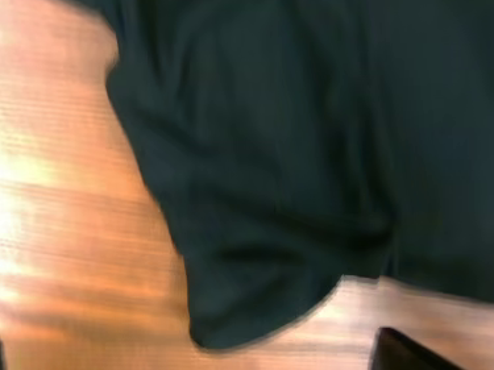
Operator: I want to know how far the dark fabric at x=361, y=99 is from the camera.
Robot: 26.6 centimetres
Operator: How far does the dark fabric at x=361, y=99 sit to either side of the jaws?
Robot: Right: 10.7 centimetres
